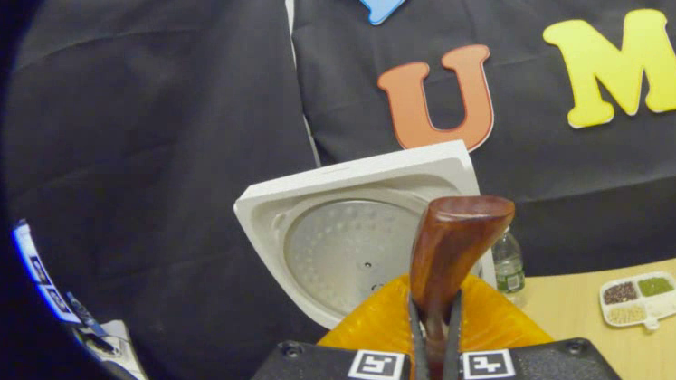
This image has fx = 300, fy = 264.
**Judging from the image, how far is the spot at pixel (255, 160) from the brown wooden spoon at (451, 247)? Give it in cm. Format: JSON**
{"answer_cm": 79.9}

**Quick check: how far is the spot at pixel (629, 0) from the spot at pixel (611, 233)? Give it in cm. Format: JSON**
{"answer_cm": 68.7}

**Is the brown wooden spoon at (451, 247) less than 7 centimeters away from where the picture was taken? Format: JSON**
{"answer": false}

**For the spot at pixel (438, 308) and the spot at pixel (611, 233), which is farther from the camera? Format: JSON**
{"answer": "spot at pixel (611, 233)"}

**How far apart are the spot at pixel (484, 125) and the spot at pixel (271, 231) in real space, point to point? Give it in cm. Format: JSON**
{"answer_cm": 56.1}

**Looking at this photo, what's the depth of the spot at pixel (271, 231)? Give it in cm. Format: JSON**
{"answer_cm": 24.0}

